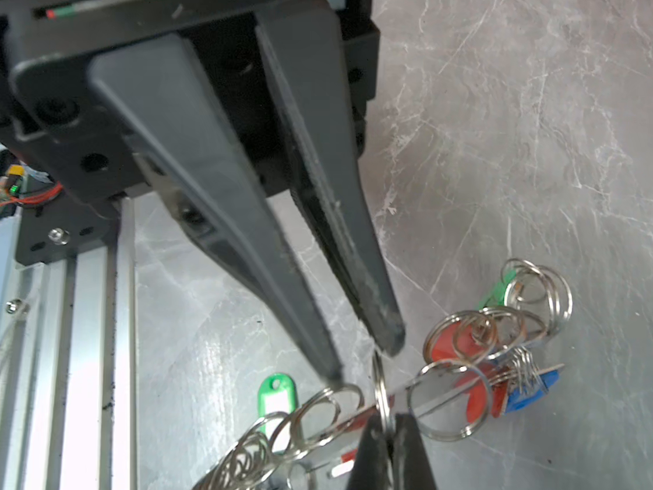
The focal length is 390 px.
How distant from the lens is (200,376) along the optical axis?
10.92 inches

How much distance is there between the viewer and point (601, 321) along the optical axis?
240mm

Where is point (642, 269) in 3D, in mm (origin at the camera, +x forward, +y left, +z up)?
(249, -224, -17)

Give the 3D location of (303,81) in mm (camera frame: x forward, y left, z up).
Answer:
(94, 5, 37)

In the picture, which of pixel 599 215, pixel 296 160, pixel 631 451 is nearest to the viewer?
pixel 296 160

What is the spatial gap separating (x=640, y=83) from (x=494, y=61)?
0.456 ft

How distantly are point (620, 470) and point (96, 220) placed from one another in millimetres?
389

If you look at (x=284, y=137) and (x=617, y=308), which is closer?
(x=284, y=137)

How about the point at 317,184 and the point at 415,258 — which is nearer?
the point at 317,184

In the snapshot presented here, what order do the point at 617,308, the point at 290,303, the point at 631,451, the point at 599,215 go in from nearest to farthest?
the point at 290,303 < the point at 631,451 < the point at 617,308 < the point at 599,215

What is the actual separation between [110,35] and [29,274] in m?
0.30

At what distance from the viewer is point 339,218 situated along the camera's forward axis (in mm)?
89

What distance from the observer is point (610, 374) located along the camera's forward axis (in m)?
0.23

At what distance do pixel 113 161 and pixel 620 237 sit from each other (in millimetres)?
311

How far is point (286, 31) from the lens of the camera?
96 millimetres

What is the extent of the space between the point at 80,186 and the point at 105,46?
0.05m

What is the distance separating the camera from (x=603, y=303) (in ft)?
0.80

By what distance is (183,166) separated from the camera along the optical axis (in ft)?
0.28

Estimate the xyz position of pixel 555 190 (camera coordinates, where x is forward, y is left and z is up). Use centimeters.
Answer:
(28.8, -18.4, 4.1)

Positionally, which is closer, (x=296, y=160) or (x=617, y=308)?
(x=296, y=160)

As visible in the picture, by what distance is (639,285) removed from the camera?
0.24 meters

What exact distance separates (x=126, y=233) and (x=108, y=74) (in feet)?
0.90

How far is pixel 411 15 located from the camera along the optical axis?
1.360ft
